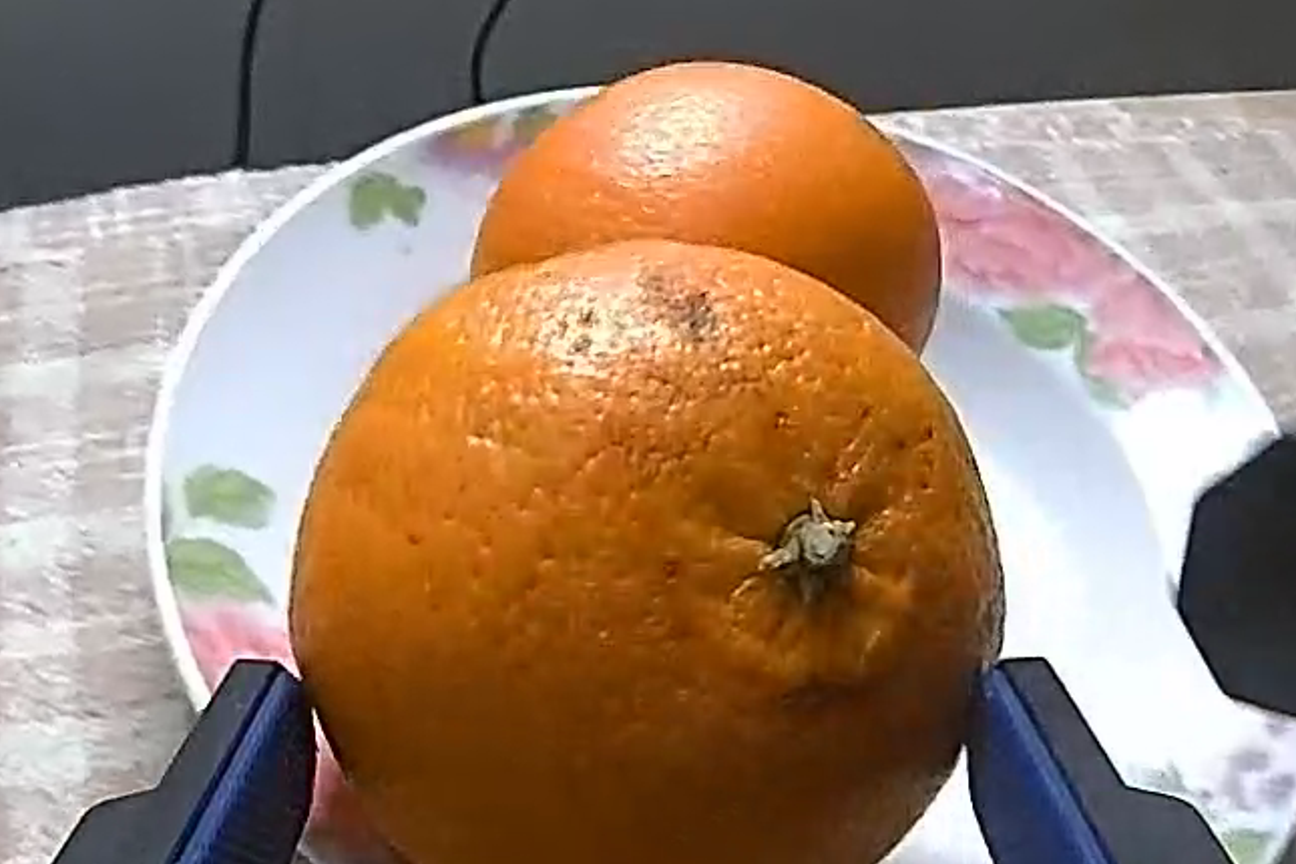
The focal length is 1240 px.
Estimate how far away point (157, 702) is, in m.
0.166
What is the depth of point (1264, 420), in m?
0.194
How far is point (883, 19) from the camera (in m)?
0.458
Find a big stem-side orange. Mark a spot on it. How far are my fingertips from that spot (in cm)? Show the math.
Where the fingertips would meet: pixel (638, 682), depth ≈ 13.1 cm
Big stem-side orange: pixel (645, 583), depth ≈ 9.9 cm
Ahead = object depth - fingertip depth = 9.9 - 13.1 = -3.2 cm
Right of the fingertips ≈ 0.1 cm
Down from the fingertips ≈ -1.7 cm
Distance = sqrt(ahead^2 + right^2 + down^2) = sqrt((-3.2)^2 + 0.1^2 + (-1.7)^2) = 3.6 cm
